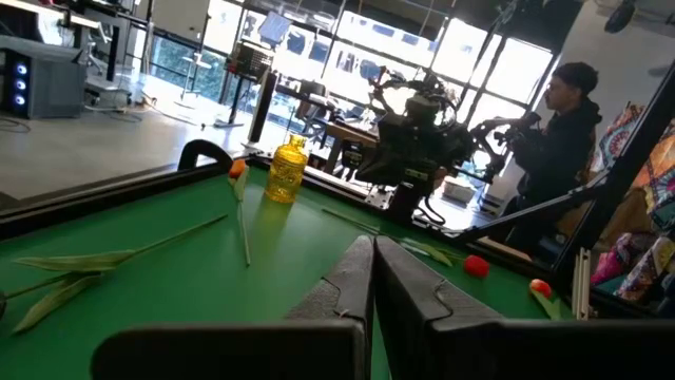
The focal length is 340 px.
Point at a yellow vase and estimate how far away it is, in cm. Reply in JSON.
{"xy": [289, 163], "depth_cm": 63.1}
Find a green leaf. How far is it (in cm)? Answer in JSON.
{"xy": [76, 284], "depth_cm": 29.3}
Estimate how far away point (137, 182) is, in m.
0.495
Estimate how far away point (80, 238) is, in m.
0.366
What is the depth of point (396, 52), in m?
4.202
